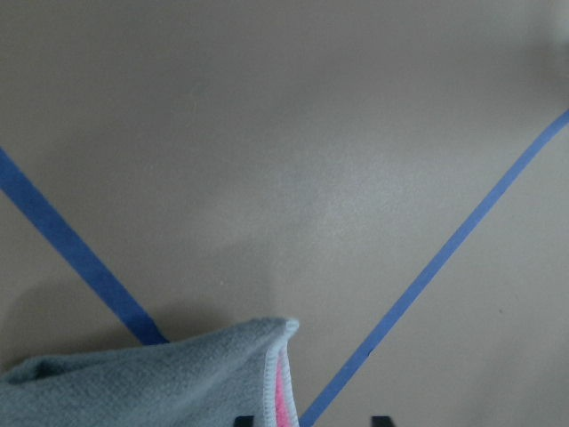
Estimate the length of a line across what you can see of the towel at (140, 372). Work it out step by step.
Actual span ≈ 12.6 cm
Edges: (7, 372), (289, 372)
Span in pixels = 289 - 7 = 282 px
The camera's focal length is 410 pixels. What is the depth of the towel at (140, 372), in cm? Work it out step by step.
Distance from the camera = focal length × actual span / span in pixels = 410 × 12.6 / 282 = 18.3 cm
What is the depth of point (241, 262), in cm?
21.2
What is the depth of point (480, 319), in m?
0.297
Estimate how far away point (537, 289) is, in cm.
32.8
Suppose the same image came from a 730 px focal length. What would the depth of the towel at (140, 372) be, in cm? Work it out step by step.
Distance from the camera = focal length × actual span / span in pixels = 730 × 12.6 / 282 = 32.6 cm
